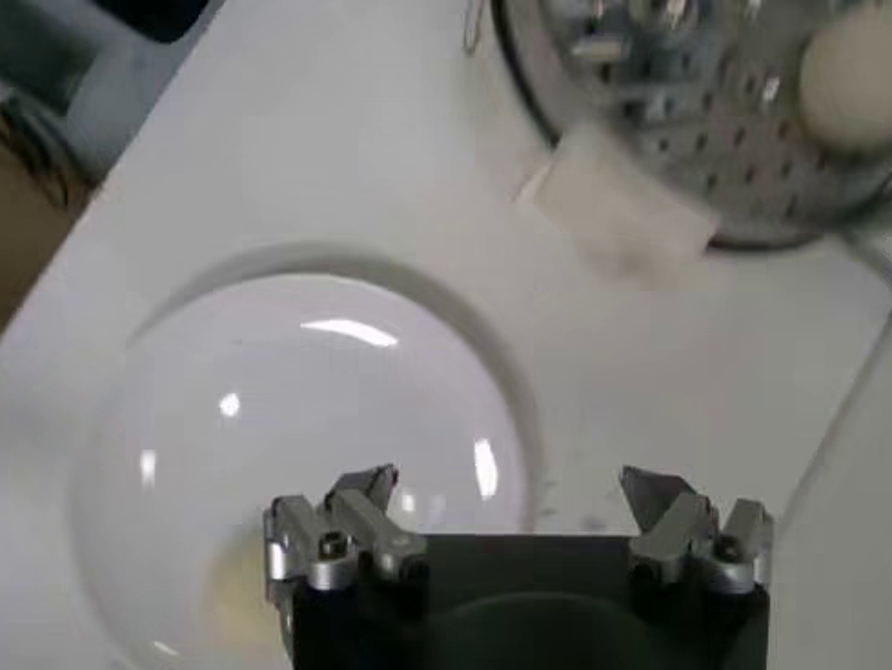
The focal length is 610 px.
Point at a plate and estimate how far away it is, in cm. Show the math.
Pixel: (303, 379)
Endpoints: (81, 573), (471, 350)
Span in pixels = √((471 − 81)² + (573 − 350)²) = 449 px
Actual span ≈ 30.7 cm
Depth = focal length × actual span ÷ span in pixels = 610 × 30.7 ÷ 449 = 41.7 cm
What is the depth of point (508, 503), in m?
0.462
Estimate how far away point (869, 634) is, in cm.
49.9
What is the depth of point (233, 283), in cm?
42.8
